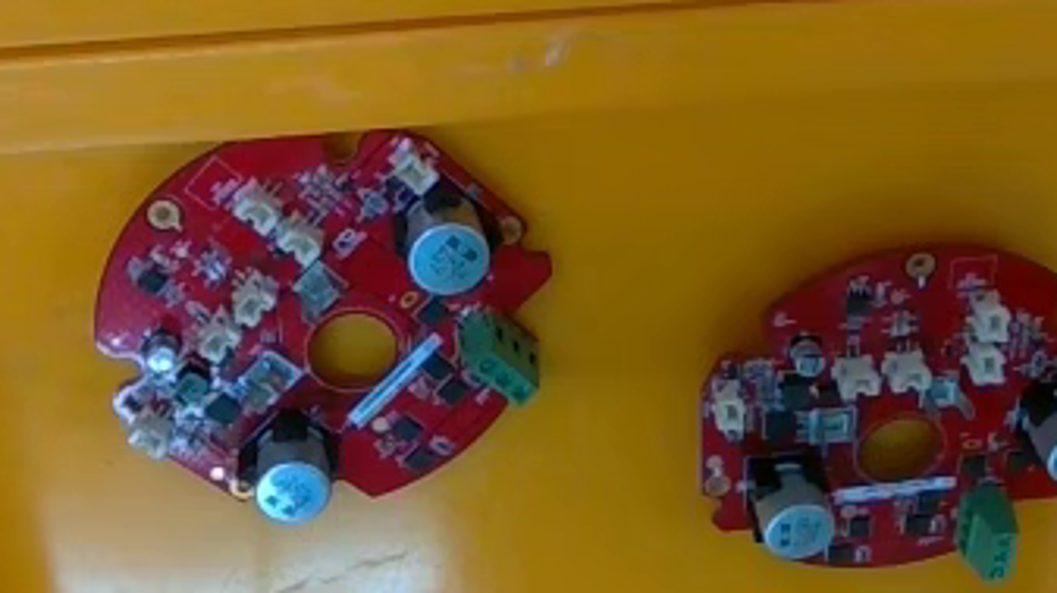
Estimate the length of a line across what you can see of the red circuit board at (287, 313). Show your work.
Actual span ≈ 8.6 cm
Edges: (98, 313), (512, 313)
Apparent span = 512 − 98 = 414 px
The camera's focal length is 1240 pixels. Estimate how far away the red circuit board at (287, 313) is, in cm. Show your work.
Distance from the camera = focal length × actual span / apparent span = 1240 × 8.6 / 414 = 25.8 cm
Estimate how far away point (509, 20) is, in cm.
18.5
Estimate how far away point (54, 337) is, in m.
0.266
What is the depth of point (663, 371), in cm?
27.9
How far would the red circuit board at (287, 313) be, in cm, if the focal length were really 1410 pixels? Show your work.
Distance from the camera = focal length × actual span / apparent span = 1410 × 8.6 / 414 = 29.3 cm
